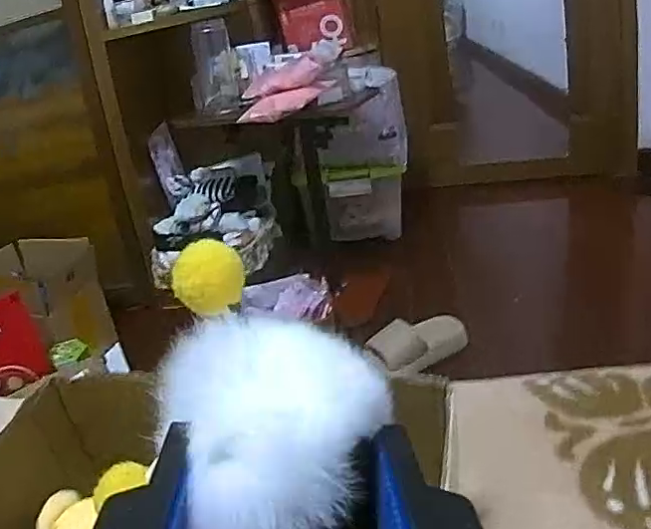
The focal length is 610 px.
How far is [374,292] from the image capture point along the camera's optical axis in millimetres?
1458

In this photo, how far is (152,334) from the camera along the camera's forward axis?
1395 mm

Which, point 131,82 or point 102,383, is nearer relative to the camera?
point 102,383

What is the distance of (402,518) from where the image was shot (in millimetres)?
87

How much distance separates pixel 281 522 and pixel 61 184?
59.27 inches

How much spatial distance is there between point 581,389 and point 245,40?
1263 mm

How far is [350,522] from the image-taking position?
105 mm

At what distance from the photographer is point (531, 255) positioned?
5.174ft

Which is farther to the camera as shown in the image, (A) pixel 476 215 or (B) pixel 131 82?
(A) pixel 476 215

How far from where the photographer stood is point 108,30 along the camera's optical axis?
3.943 ft

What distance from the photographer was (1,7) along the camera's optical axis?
117.4 cm

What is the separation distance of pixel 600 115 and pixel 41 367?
1799 mm

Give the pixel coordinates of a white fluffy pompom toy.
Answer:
[281,421]

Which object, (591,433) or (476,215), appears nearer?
(591,433)

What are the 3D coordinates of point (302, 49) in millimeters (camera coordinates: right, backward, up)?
(-59, -1629, 594)

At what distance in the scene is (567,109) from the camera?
1.87 meters

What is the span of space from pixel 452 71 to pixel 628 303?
35.94 inches

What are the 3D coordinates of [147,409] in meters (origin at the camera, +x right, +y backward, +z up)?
(-0.103, -0.340, -0.084)

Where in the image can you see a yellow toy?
[92, 501]
